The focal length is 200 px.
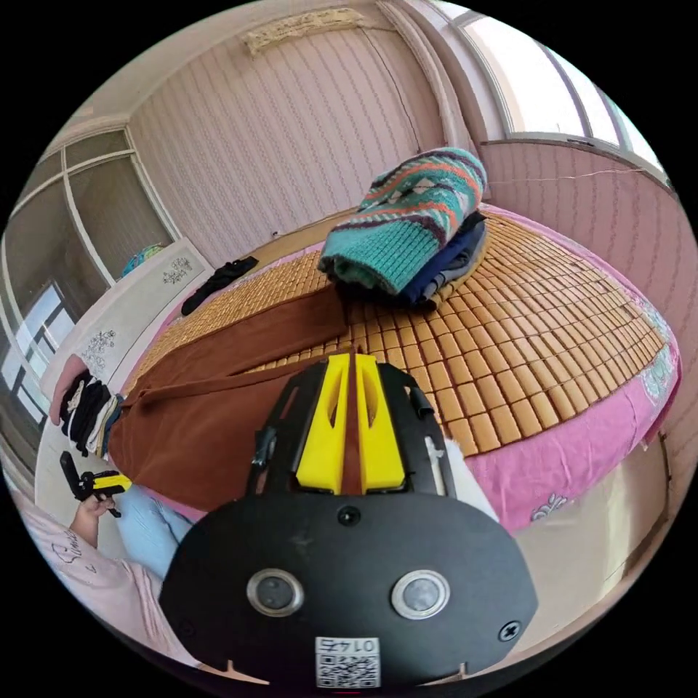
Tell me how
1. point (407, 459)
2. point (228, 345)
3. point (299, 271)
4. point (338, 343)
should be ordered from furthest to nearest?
point (299, 271)
point (228, 345)
point (338, 343)
point (407, 459)

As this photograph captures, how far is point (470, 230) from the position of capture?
31.5cm

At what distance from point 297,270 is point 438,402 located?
0.685 meters

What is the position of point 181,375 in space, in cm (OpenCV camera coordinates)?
(-50.9, 5.5, 49.1)

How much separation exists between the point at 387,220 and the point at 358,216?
0.113 metres

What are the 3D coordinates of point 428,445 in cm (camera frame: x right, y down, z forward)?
(2.8, 3.2, 6.7)

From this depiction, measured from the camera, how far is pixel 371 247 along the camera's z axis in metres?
0.263

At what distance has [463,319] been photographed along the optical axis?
0.276 meters

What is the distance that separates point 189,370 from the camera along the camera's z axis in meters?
0.492

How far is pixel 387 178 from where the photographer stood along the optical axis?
359 millimetres

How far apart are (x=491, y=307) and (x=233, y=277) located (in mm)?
1312

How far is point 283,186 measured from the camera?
1369 mm

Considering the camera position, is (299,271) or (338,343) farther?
(299,271)

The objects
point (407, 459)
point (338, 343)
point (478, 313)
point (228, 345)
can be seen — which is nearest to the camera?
point (407, 459)

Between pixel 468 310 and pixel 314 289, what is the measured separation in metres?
0.394

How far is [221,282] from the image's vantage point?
1.078 m

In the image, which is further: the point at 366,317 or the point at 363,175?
the point at 363,175

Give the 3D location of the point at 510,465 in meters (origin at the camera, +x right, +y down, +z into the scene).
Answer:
(0.151, 0.102, 0.142)

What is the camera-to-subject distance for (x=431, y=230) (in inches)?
9.23

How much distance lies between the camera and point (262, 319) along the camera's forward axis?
51.3cm

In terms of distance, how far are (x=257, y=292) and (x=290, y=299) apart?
269 millimetres

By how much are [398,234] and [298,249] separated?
0.912 metres
